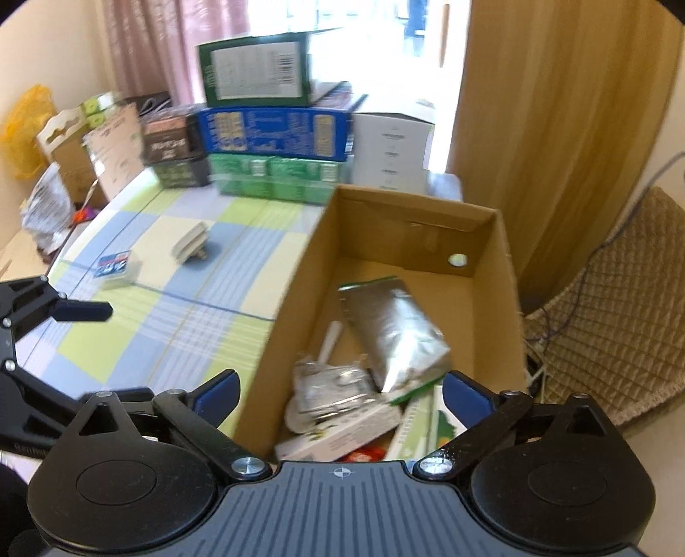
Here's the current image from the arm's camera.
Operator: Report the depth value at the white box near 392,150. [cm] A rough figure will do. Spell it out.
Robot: fifty centimetres
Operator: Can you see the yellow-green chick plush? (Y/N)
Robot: N
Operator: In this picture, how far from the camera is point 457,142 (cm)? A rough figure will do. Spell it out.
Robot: sixty-two centimetres
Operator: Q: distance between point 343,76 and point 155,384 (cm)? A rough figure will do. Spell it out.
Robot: sixty-six centimetres
